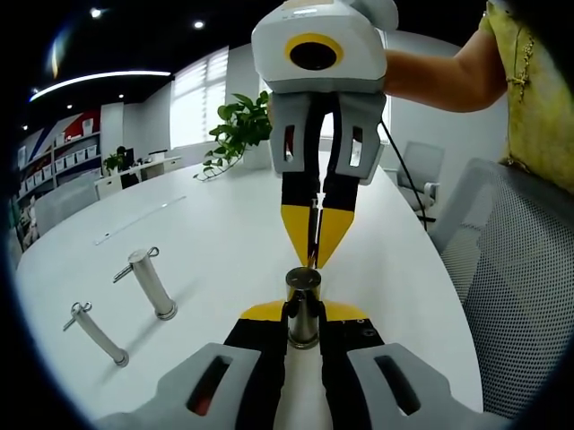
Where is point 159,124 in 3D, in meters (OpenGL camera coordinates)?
(-3.191, 2.124, -3.009)

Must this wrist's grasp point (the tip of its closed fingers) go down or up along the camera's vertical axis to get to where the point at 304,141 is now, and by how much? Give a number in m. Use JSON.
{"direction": "up", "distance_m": 0.111}

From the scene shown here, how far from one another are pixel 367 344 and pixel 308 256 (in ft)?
0.248

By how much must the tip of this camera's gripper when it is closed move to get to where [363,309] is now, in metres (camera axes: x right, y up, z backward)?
(0.052, -0.021, -0.031)

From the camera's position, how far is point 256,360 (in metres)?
0.054

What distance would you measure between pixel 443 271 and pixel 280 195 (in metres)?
0.364

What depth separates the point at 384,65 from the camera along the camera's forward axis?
71mm

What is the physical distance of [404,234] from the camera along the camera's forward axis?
269 mm

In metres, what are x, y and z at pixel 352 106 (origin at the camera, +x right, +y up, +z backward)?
(0.034, 0.074, -0.105)

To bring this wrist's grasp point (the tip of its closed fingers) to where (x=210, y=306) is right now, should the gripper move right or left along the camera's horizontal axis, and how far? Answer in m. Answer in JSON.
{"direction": "left", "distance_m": 0.085}

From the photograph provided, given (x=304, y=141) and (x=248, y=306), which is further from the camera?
(x=248, y=306)

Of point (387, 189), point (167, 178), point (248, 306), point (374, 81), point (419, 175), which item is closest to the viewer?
point (374, 81)

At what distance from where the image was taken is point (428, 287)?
160 millimetres

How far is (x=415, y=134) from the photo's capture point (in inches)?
70.14

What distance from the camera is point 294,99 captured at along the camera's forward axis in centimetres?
11.4

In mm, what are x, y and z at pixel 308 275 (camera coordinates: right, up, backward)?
(5, -31, -101)

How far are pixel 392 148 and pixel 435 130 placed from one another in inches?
24.96

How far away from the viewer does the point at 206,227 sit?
0.290 metres

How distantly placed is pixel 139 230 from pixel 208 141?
3.137 metres

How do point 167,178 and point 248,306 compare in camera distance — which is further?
point 167,178

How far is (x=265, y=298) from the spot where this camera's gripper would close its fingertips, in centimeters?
5.9

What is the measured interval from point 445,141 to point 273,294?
2.520m

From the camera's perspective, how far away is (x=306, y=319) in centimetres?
10.0

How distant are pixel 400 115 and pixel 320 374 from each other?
243.6cm

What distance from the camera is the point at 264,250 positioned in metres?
0.233

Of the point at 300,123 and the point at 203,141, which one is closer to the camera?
the point at 300,123

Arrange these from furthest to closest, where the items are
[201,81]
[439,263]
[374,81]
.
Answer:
[201,81] > [439,263] > [374,81]
